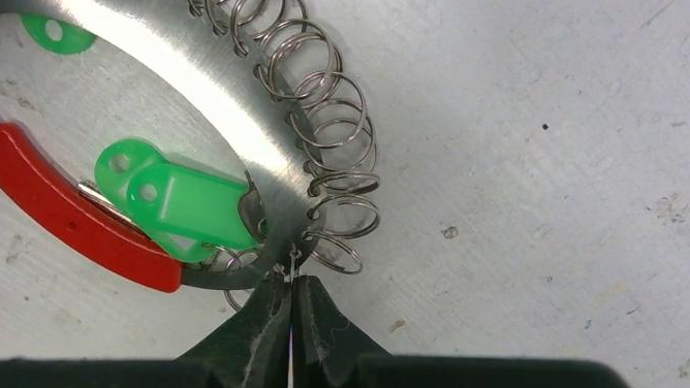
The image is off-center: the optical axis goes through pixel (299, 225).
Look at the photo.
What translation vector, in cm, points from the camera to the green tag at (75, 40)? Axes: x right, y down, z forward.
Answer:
[-6.7, -5.5, 13.3]
